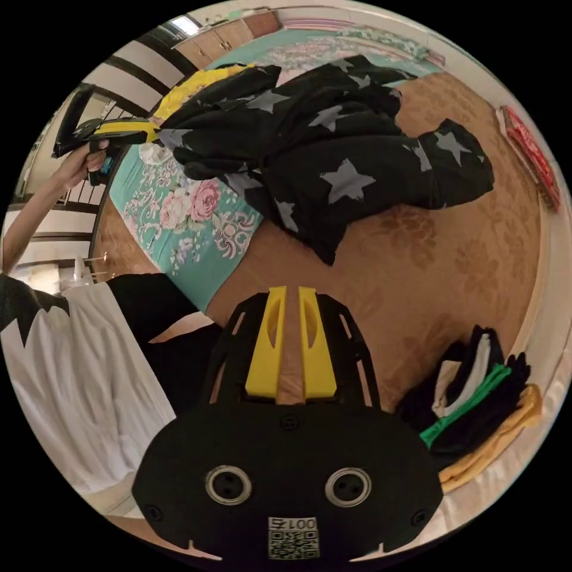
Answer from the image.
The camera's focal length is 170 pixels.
I'd like the distance from the camera to point [359, 242]. Give it in inches.
around 12.8 inches
Please report the distance between the lens and point [400, 303]. Give it in inches.
around 12.4 inches
How far is point [367, 274] away from point [359, 242] in inches?
around 2.7 inches
how far is point [341, 413] from point [234, 195] in real life
Give it in inches.
around 17.2 inches
